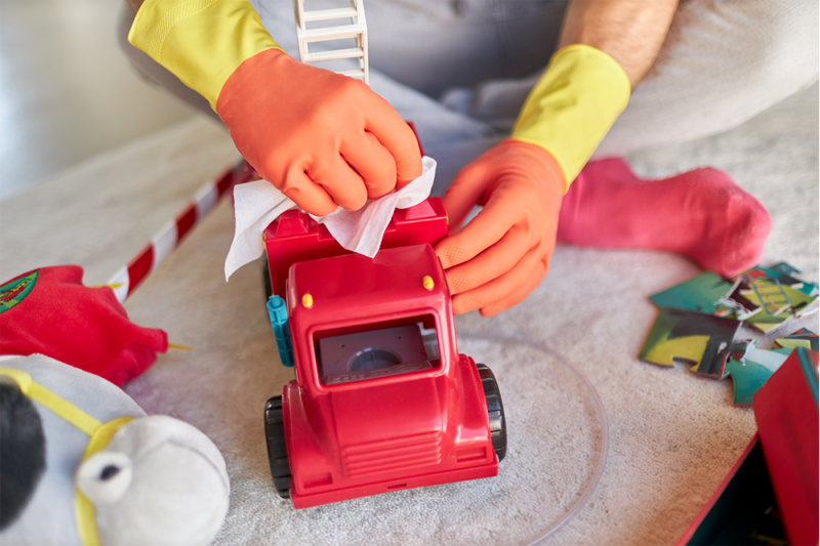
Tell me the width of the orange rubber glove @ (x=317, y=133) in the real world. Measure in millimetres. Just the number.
91

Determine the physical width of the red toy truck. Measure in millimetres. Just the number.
189

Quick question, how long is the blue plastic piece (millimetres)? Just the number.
50

